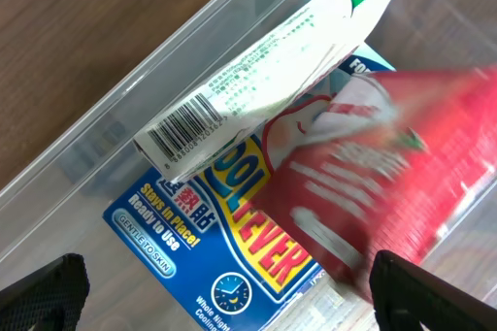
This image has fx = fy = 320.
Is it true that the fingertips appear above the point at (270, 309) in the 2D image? Yes.
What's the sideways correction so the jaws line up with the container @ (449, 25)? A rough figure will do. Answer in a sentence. The sideways correction needed to align the end effector with the container @ (449, 25) is 16 cm right.
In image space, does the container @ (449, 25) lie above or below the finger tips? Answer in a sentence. The container @ (449, 25) appears above the finger tips in the photo.
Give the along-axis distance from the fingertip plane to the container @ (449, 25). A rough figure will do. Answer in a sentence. Only counting the approach direction, the container @ (449, 25) is forward of the fingertip plane by 16 cm.
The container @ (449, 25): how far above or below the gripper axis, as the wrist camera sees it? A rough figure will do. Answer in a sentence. The up/down offset of the container @ (449, 25) from the tool axis, in the gripper frame, is 6 cm up.
